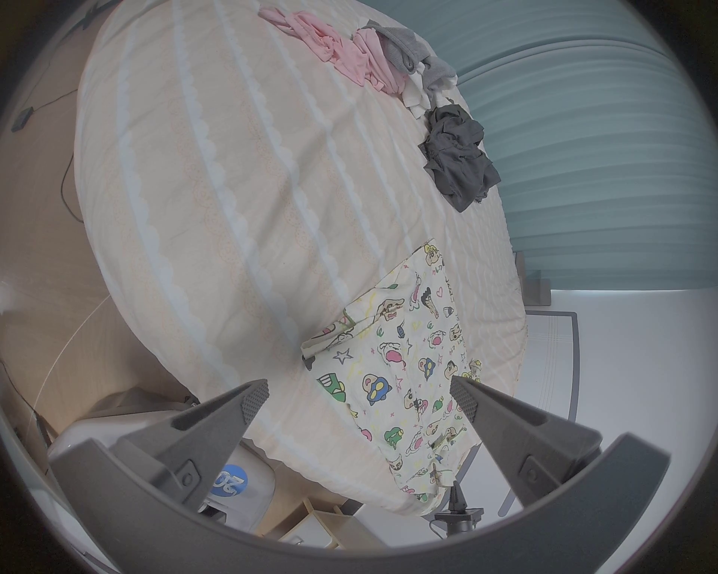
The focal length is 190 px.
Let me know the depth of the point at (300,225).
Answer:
about 0.197 m
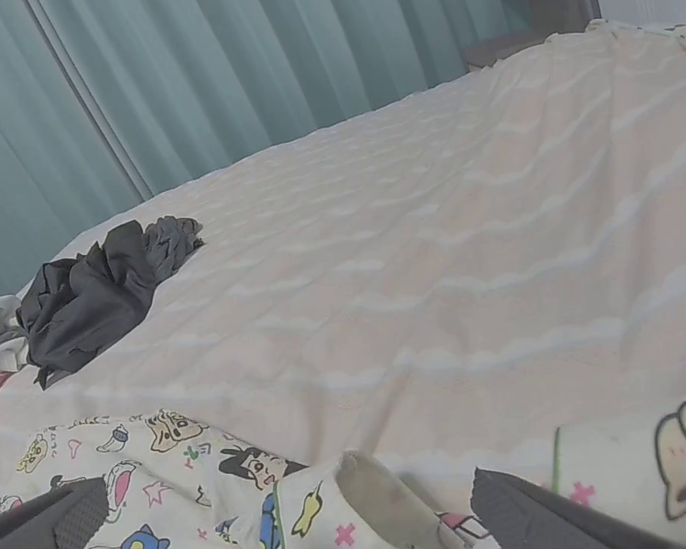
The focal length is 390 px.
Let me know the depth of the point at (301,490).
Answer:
about 0.138 m
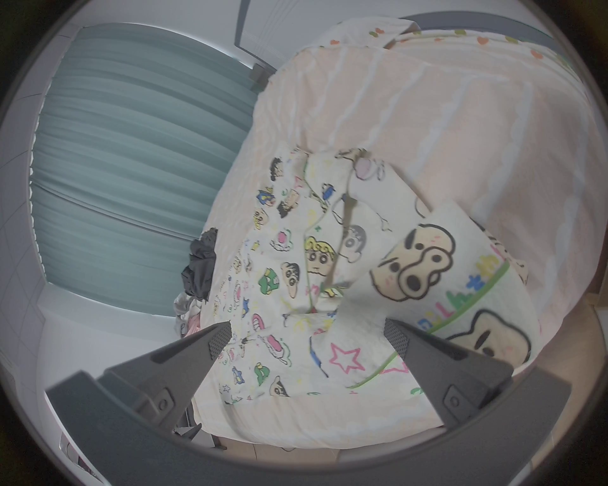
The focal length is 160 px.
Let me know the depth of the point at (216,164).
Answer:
about 1.314 m
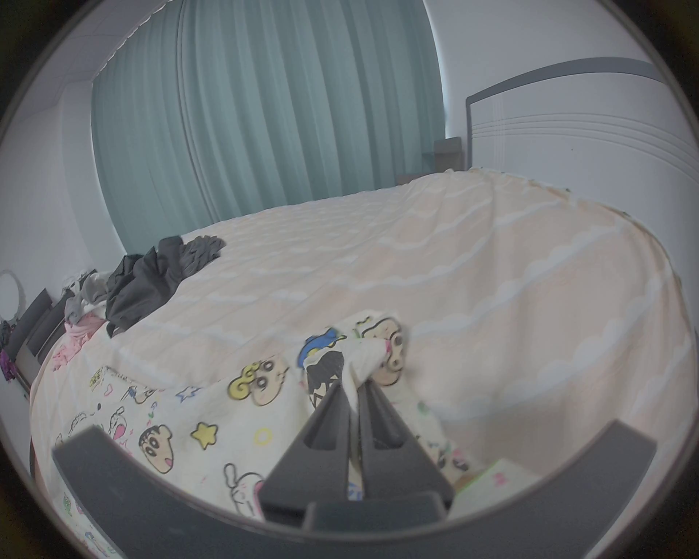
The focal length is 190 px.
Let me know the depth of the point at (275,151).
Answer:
about 1.036 m
